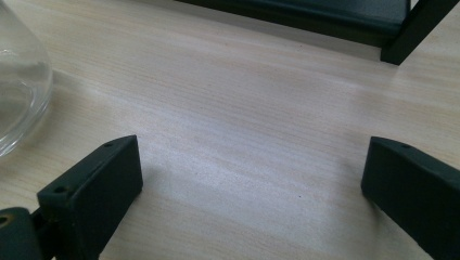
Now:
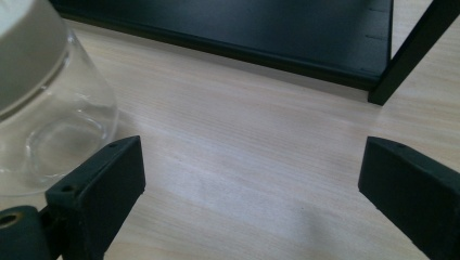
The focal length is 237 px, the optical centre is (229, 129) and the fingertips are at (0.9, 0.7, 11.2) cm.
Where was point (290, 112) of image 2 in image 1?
[283, 73]
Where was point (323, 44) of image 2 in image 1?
out of view
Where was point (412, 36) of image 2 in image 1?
out of view
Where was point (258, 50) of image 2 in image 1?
out of view
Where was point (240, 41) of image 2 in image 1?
out of view
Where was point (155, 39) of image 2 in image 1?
out of view
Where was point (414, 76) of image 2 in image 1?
[438, 29]
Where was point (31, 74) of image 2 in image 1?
out of view
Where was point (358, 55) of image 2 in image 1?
[370, 1]
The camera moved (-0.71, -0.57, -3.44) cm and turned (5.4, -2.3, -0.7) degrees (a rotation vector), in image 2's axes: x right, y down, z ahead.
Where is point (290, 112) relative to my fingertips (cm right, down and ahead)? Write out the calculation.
Match in image 1: (283, 73)
Lens distortion: small
Without the rotation = (283, 73) rotated by (-5.4, 2.3, 0.7) degrees = (293, 96)
Parallax in y = 96 − 112 = -16 px
Pixels from centre = 96 − 129 = -33 px
Depth = (focal length × move down − pixels from centre × move ahead) ÷ parallax = (237 × (-0.57) − (-33) × (-3.44)) ÷ (-16) = (-135.09 − 113.52) ÷ (-16) = -248.61 ÷ (-16) = 15.5 cm
Right of the camera = (x − centre x) × depth ÷ focal length = (290 − 229) × 15.5 ÷ 237 = 4.0 cm
Down from the camera = (y − centre y) × depth ÷ focal length = (112 − 129) × 15.5 ÷ 237 = -1.1 cm
From the fingertips = (right, down, depth) − fingertips = (4.0, -1.1, 15.5) − (0.9, 0.7, 11.2) = (3.1, -1.8, 4.3) cm
If I closed now, would that point be between the fingertips? no
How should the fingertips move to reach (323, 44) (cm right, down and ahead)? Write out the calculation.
Match in image 1: out of view, so can't triangulate
Estimated depth ≈ 18.2 cm
Right of the camera = (x − centre x) × depth ÷ focal length = (323 − 229) × 18.2 ÷ 237 = 7.2 cm
Down from the camera = (y − centre y) × depth ÷ focal length = (44 − 129) × 18.2 ÷ 237 = -6.5 cm
From the fingertips = (right, down, depth) − fingertips = (7.2, -6.5, 18.2) − (0.9, 0.7, 11.2) = (6.3, -7.2, 7.0) cm
If I closed now, would that point be between the fingertips? no
